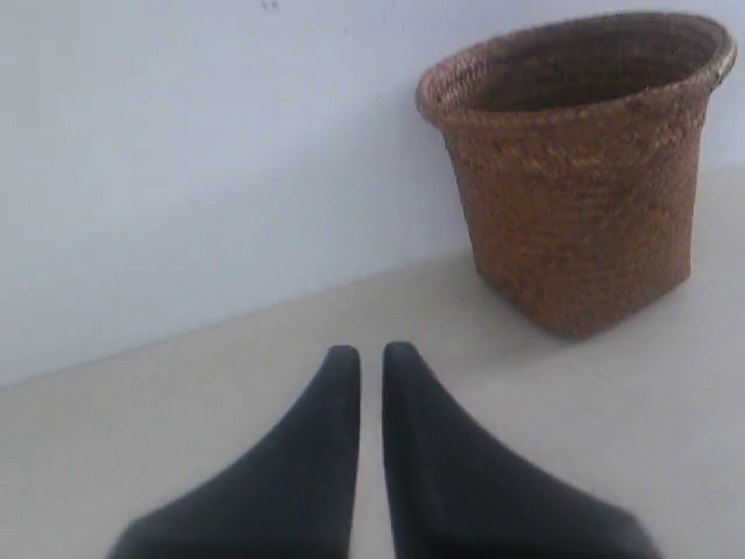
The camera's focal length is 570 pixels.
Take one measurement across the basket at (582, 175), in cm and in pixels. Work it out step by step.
True span ~ 29.7 cm
Edge pixels: (557, 24), (658, 298)
Span in the image = sqrt((658 - 557)**2 + (298 - 24)**2) = 292 px
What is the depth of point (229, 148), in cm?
60.1
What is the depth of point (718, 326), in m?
0.52
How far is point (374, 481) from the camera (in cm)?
45.6
